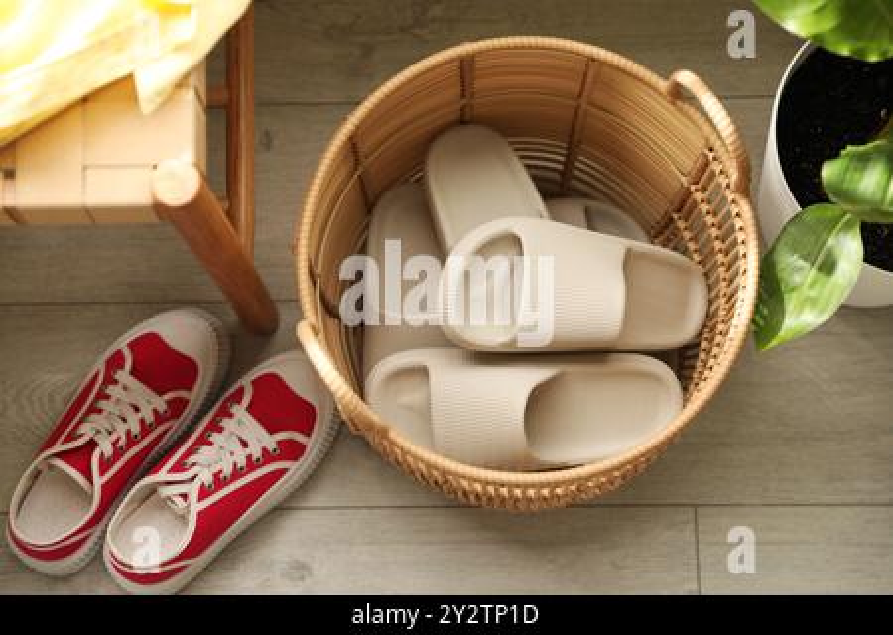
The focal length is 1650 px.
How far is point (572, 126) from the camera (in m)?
1.418
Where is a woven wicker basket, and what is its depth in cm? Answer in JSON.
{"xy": [562, 151], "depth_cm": 145.7}
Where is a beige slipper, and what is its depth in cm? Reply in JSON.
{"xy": [524, 405], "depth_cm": 133.3}
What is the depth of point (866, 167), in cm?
115.5
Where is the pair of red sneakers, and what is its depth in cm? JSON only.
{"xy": [169, 457], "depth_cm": 143.7}
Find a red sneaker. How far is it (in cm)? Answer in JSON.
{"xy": [114, 435], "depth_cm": 143.4}
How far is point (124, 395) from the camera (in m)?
1.445
